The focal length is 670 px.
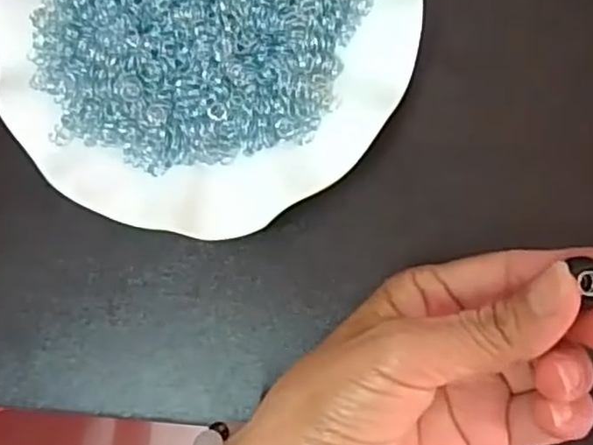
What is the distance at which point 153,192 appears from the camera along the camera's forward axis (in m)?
0.283

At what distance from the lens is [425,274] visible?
24.5 cm

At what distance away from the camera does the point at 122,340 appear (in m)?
0.293

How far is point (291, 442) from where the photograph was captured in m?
0.217

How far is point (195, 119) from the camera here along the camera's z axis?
11.07 inches

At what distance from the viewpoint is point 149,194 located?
0.929 feet

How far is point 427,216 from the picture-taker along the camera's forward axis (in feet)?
0.942

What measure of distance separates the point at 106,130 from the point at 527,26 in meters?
0.189

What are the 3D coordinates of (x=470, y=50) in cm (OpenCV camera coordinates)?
(7.7, -7.6, 29.2)

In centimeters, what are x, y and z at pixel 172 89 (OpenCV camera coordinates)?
(-5.3, -5.7, 28.1)

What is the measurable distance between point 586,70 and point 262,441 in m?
0.198

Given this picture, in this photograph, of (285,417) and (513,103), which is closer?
(285,417)

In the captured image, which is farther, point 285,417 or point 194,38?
point 194,38

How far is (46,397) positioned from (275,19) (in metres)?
0.190

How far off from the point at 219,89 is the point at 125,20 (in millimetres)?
52

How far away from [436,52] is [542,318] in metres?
0.140

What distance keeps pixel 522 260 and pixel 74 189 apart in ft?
0.586

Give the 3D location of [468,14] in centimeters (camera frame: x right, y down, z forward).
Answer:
(7.7, -9.4, 29.6)

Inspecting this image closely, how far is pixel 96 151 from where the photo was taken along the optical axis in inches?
11.34

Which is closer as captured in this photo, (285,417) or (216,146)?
(285,417)

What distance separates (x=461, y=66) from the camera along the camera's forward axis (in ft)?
0.954
